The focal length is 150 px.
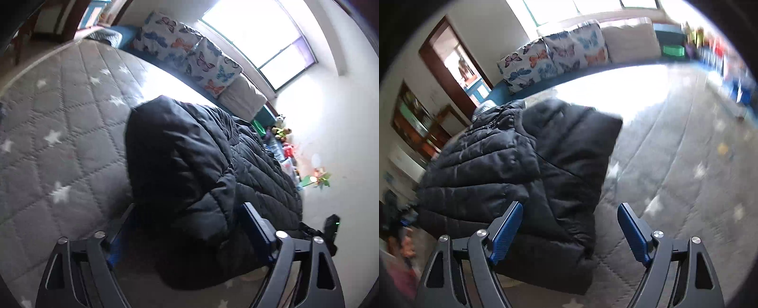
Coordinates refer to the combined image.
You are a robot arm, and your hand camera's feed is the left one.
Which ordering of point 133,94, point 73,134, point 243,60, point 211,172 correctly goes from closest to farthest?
point 211,172
point 73,134
point 133,94
point 243,60

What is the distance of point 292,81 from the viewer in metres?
2.206

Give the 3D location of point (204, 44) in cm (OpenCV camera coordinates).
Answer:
(19.1, -136.9, 122.5)

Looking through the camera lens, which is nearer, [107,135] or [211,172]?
[211,172]

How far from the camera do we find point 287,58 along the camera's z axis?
6.031 feet

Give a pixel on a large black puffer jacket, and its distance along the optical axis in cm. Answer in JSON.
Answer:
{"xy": [180, 154], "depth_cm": 10.6}

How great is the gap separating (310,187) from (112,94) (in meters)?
2.227

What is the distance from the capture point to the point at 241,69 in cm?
147.5

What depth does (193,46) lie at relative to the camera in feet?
4.032

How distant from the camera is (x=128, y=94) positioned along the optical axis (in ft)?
0.826

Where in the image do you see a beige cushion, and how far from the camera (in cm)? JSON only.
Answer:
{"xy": [242, 100], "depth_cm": 174.1}

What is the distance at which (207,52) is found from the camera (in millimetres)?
1303

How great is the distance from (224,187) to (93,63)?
37.6 centimetres

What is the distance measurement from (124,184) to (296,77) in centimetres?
372.7

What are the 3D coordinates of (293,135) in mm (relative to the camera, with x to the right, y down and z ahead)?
(1849, -495, 2016)

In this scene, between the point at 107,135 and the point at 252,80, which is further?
the point at 252,80

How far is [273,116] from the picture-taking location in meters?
2.196

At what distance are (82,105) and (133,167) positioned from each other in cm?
17.1

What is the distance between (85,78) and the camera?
0.196 meters
